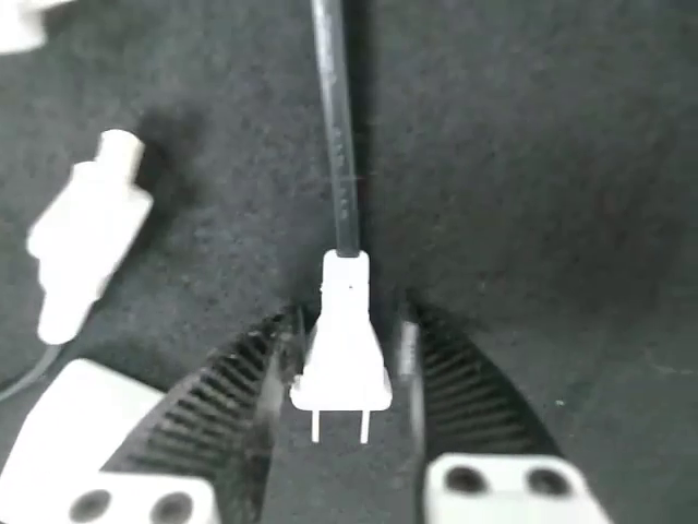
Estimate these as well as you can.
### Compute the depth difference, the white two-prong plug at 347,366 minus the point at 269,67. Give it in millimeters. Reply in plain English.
25 mm more distance.

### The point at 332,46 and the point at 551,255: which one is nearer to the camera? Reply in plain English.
The point at 332,46 is closer.

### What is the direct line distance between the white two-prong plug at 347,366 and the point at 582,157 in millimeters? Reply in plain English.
66 mm

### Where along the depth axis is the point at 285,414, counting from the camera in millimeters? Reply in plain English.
I'd say 134 mm.

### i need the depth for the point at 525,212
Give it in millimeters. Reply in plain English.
102 mm from the camera.

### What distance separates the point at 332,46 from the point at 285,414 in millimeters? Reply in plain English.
I'd say 94 mm.

